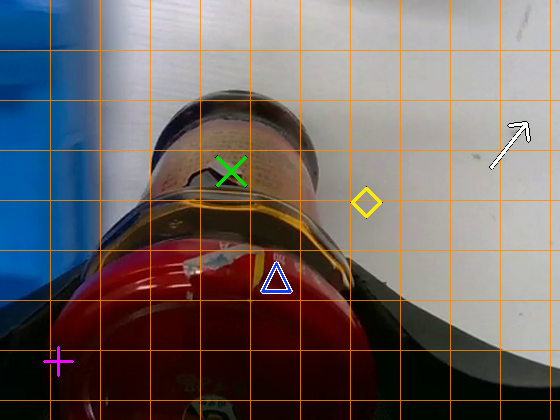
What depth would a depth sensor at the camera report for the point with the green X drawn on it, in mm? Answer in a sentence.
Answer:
From where the picture was taken, the point with the green X drawn on it is about 124 mm away.
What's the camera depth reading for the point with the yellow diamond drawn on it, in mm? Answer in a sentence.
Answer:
The camera is separated from the point with the yellow diamond drawn on it by 288 mm.
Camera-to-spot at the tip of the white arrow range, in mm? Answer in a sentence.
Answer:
The distance between the camera and the spot at the tip of the white arrow comes out to 276 mm.
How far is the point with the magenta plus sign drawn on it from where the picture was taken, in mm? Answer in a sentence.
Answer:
The point with the magenta plus sign drawn on it appears at a camera distance of 92 mm.
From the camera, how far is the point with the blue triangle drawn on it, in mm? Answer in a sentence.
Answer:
The depth at the point with the blue triangle drawn on it is 87 mm.
